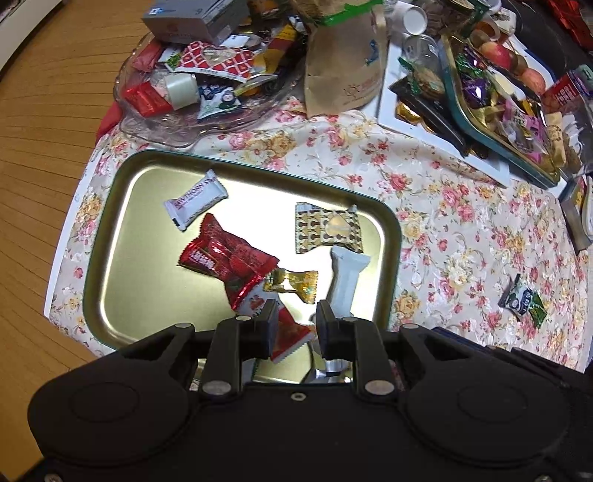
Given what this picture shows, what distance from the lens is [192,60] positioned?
0.25m

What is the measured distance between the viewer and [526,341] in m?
0.30

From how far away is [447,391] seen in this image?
5.3cm

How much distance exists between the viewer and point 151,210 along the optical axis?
0.875ft

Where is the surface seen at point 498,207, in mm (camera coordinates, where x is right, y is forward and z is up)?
(294, 329, 51)

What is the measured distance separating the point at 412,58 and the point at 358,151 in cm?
19.7

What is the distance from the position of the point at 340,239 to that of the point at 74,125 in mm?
873

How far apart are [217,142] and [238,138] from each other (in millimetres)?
23

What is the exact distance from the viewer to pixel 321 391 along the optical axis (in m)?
0.06

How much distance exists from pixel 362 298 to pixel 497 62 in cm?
51.9

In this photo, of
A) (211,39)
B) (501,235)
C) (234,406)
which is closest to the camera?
(234,406)

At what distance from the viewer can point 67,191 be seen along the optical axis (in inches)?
21.65

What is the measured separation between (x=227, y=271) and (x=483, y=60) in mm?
486

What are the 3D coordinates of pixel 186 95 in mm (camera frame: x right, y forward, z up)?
(-126, 260, 164)

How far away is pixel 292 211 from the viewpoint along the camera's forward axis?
28.6 cm

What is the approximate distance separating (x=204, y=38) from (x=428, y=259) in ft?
1.24

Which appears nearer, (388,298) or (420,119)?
(388,298)

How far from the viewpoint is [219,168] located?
0.28 meters

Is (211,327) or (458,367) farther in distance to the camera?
(211,327)

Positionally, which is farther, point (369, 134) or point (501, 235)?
point (501, 235)

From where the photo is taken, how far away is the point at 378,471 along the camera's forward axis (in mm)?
35

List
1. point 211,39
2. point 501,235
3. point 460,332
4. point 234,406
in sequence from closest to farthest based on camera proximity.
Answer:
point 234,406
point 211,39
point 460,332
point 501,235

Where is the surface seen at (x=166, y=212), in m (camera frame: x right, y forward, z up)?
(-0.142, 0.269, 0.031)
